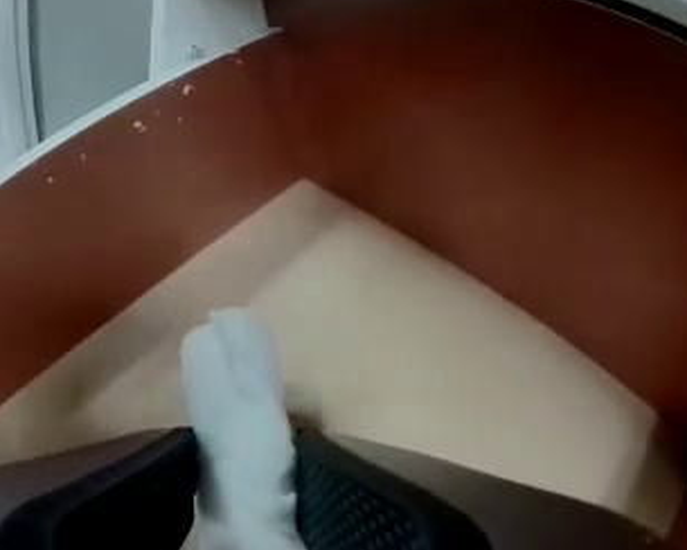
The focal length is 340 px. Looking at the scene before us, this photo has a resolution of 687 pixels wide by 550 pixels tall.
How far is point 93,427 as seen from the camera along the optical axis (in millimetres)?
125

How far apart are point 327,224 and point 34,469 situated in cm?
17.7

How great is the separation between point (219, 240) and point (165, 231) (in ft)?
0.125

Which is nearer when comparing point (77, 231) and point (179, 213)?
point (77, 231)

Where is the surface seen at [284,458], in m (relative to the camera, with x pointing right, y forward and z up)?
(-0.016, 0.097, -0.057)

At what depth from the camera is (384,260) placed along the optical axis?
185 millimetres

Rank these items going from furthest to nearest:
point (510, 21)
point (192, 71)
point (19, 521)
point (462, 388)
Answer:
point (462, 388) → point (192, 71) → point (510, 21) → point (19, 521)

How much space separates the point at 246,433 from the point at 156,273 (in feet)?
0.369

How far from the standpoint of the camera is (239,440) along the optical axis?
0.094 m

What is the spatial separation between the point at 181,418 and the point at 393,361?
0.099 meters

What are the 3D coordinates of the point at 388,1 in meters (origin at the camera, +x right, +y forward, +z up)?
(0.023, 0.113, 0.103)

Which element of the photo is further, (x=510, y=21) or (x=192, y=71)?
(x=192, y=71)

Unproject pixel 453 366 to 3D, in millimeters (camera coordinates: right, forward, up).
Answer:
(51, 155, -41)

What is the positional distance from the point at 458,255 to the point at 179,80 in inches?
6.16

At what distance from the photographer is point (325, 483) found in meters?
0.084

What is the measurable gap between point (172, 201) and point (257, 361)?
0.319 feet

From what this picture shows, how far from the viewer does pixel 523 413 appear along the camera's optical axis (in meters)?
0.144

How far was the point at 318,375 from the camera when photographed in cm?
15.0

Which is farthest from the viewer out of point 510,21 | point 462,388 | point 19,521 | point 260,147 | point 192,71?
point 260,147

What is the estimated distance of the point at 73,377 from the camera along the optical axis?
0.443 ft

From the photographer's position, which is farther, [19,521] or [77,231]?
[77,231]

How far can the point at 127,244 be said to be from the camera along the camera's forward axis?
0.460 ft

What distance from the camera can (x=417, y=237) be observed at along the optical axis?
190 mm
